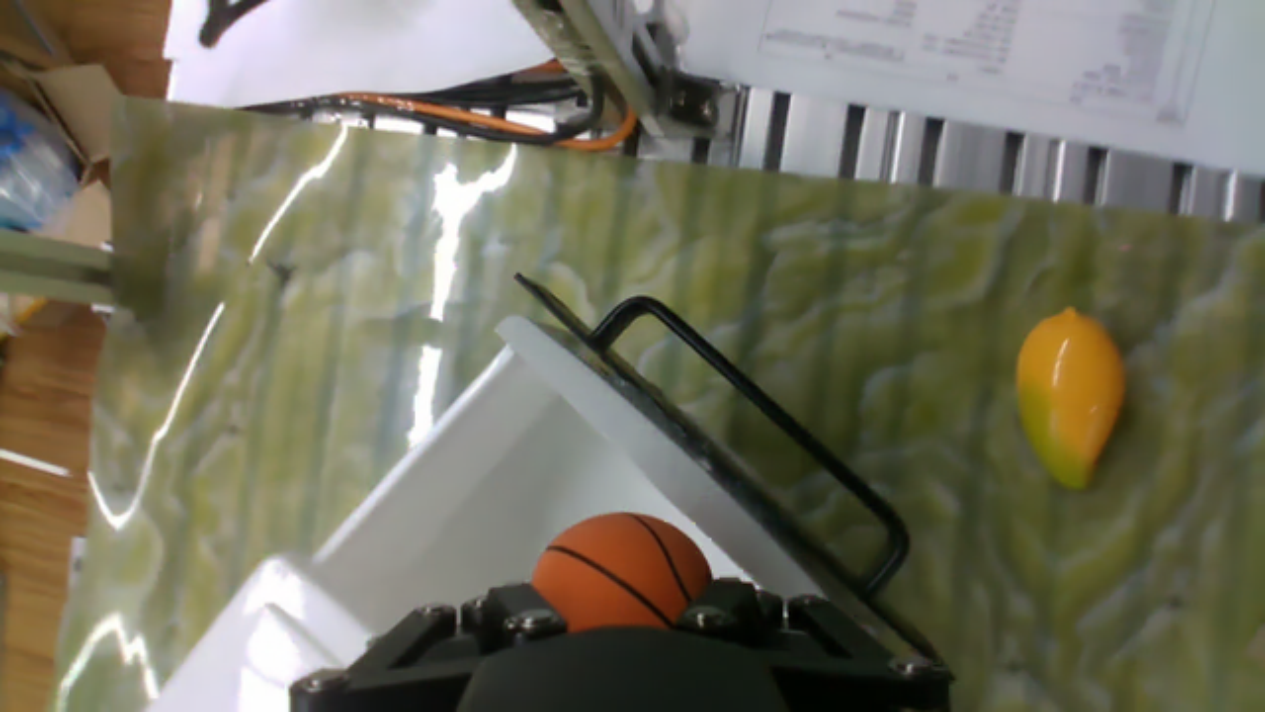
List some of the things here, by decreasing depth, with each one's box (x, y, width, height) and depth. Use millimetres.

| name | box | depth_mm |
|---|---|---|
| clear plastic bag | [0, 293, 20, 45] | 1469 |
| cardboard box | [0, 0, 121, 322] | 1311 |
| clear plastic bag | [0, 89, 77, 142] | 1234 |
| yellow mango | [1016, 309, 109, 181] | 413 |

